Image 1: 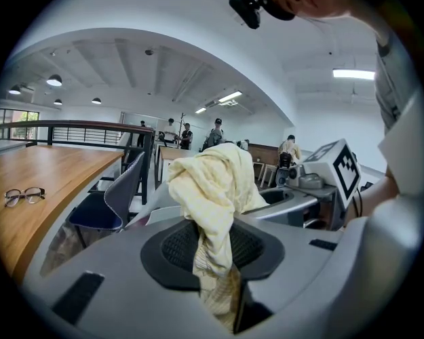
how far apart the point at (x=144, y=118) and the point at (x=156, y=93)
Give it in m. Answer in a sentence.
In the real scene, the point at (x=144, y=118) and the point at (x=156, y=93) are separated by 1.47 m, point to point.
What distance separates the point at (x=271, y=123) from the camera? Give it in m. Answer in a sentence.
From the lens, the point at (x=271, y=123) is about 2.94 m away.
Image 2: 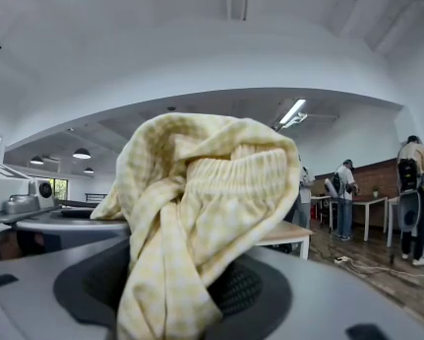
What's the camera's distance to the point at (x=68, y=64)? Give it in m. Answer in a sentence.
Looking through the camera, the point at (x=68, y=64) is about 1.41 m away.
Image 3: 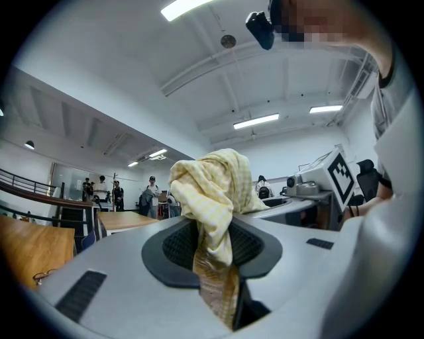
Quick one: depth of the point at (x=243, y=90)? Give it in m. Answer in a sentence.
In camera coordinates, the point at (x=243, y=90) has a depth of 1.88 m.
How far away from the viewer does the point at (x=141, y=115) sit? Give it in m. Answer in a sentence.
Seen from the camera, the point at (x=141, y=115) lies at a depth of 1.28 m.
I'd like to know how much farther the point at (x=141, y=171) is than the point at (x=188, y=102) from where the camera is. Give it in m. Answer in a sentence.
The depth offset of the point at (x=141, y=171) relative to the point at (x=188, y=102) is 3.27 m.
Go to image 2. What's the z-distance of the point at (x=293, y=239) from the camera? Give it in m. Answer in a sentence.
The scene depth at the point at (x=293, y=239) is 1.09 m.
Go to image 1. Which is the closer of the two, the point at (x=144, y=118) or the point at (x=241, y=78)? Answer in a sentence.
Between the point at (x=241, y=78) and the point at (x=144, y=118), the nearer to the camera turns out to be the point at (x=241, y=78).
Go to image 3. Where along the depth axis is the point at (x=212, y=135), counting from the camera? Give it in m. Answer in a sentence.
The scene depth at the point at (x=212, y=135) is 3.40 m.
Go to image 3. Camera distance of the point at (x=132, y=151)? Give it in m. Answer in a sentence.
The point at (x=132, y=151) lies at roughly 4.03 m from the camera.
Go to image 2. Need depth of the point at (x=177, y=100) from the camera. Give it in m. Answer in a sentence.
Looking through the camera, the point at (x=177, y=100) is about 1.36 m away.
